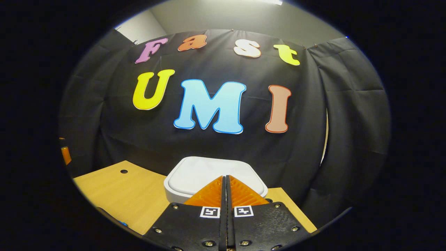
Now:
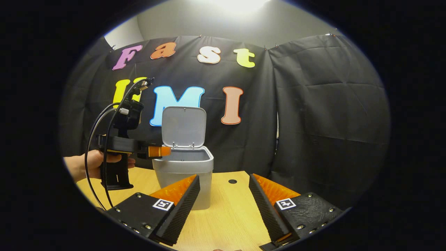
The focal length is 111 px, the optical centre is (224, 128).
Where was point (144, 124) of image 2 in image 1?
[166, 125]
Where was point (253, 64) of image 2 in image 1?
[297, 62]
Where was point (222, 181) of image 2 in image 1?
hidden
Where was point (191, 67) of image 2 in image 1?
[227, 60]
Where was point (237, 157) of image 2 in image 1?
[276, 172]
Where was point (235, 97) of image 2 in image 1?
[282, 99]
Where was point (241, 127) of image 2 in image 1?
[287, 137]
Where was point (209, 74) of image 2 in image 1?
[250, 69]
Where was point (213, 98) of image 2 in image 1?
[257, 98]
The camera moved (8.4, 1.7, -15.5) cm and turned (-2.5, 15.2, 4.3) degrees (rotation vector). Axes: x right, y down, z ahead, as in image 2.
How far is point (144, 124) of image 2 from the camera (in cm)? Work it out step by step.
In image 1: (166, 125)
Lens distortion: too large to triangulate
Depth ~ 60.4 cm
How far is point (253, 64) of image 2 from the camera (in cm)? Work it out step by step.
In image 1: (297, 62)
Lens distortion: too large to triangulate
Depth ~ 77.8 cm
